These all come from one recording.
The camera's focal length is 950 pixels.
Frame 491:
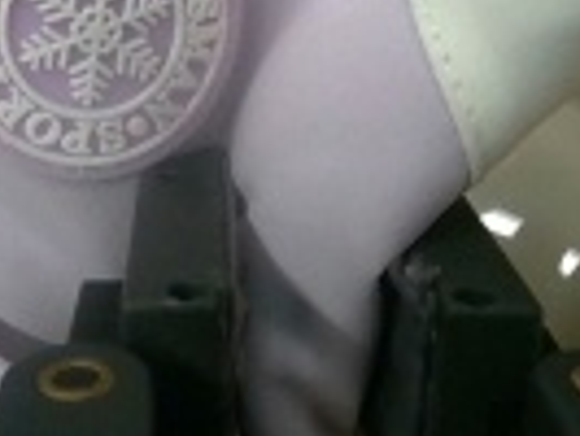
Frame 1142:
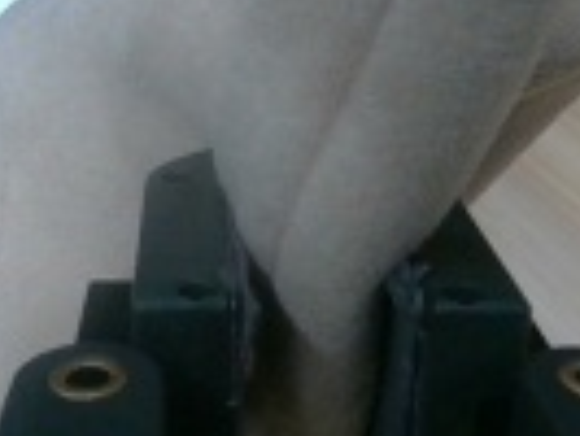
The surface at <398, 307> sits 81 millimeters from the camera.
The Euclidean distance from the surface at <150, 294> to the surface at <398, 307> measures 21 millimeters.
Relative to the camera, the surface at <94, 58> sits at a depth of 121 millimeters.
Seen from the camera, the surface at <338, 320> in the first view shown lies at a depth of 93 millimeters.
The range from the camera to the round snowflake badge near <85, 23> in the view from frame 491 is 87 millimeters.
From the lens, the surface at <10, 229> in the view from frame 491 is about 94 millimeters away.
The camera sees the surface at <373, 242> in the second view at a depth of 82 millimeters.
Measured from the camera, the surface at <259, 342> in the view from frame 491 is 94 millimeters away.
